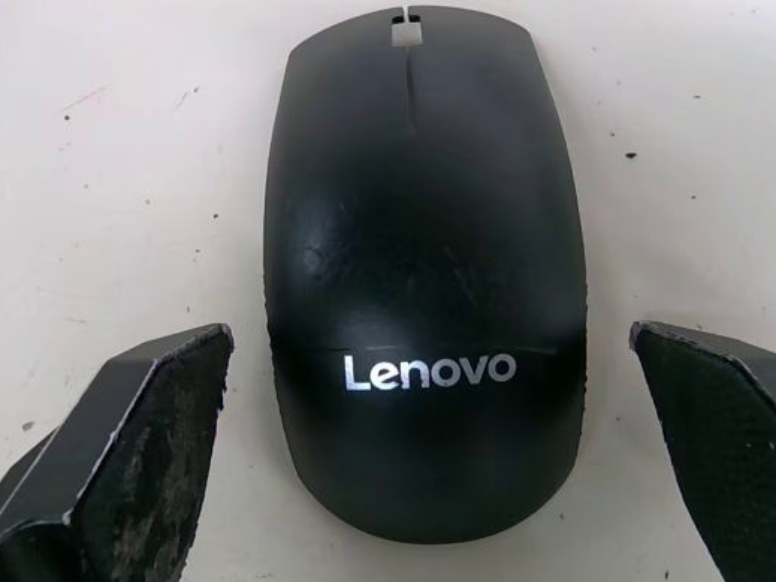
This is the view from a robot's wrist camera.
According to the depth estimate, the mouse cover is 9.2 centimeters from the camera.
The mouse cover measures 5.4 centimeters across.
